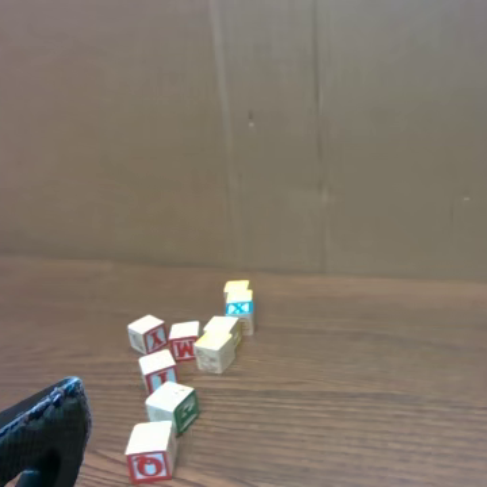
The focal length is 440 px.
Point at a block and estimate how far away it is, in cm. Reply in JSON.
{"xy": [153, 445], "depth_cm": 32.4}
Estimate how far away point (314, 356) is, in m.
0.47
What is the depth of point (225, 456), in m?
0.35
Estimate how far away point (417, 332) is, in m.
0.49
